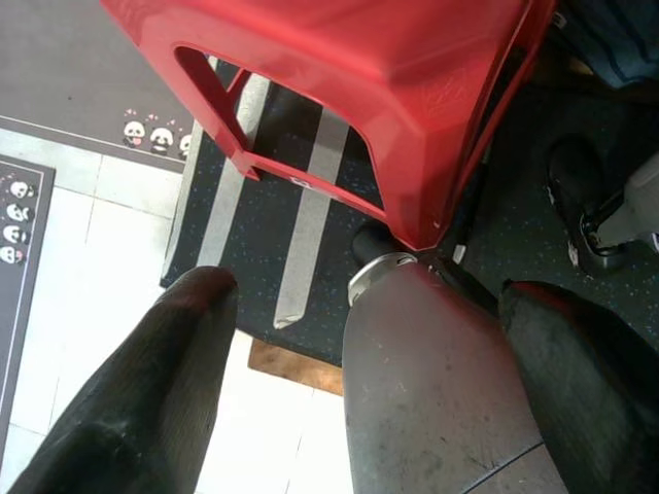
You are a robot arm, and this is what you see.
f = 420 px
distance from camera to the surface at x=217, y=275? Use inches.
3.6 inches
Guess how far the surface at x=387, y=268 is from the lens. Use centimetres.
29.3 centimetres
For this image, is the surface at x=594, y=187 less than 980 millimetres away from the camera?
yes
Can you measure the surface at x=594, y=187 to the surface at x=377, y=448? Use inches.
21.6 inches
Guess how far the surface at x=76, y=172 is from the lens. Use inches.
32.6 inches
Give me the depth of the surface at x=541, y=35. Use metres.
0.466 metres
